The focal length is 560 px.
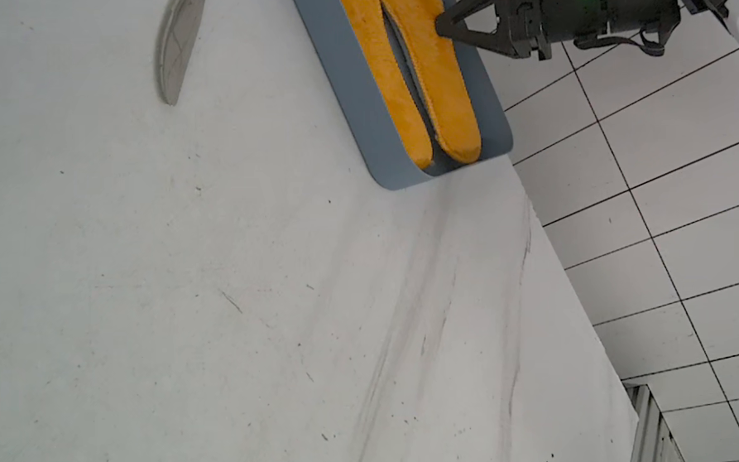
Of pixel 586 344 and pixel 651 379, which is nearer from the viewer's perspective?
pixel 586 344

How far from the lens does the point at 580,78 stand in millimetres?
577

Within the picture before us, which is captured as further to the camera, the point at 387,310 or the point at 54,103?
the point at 387,310

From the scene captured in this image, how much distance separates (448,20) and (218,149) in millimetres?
238

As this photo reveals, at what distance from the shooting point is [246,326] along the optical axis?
1.012 ft

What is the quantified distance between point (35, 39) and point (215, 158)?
92mm

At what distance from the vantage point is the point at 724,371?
1.959 feet

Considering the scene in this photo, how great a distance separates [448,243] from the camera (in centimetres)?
47.1

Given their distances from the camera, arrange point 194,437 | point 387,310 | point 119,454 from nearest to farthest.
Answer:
point 119,454 → point 194,437 → point 387,310

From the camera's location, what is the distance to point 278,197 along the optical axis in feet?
1.155

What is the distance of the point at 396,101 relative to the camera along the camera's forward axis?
0.439 m

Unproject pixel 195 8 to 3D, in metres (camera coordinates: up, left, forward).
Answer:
(0.124, 0.099, 0.355)

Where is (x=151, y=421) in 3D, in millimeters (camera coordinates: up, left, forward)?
(-76, 90, 260)

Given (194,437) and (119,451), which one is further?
(194,437)

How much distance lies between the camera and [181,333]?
28.2cm

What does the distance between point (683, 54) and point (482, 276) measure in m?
0.298

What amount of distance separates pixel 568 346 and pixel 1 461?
0.490m

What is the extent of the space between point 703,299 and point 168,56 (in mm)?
575

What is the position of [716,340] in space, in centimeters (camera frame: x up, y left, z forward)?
(-12.0, -40.5, 59.1)

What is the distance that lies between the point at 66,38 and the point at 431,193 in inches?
10.73

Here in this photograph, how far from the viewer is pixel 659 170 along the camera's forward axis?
22.22 inches

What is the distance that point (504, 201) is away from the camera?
1.847ft

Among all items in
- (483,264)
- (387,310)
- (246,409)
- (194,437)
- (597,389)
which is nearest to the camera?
(194,437)
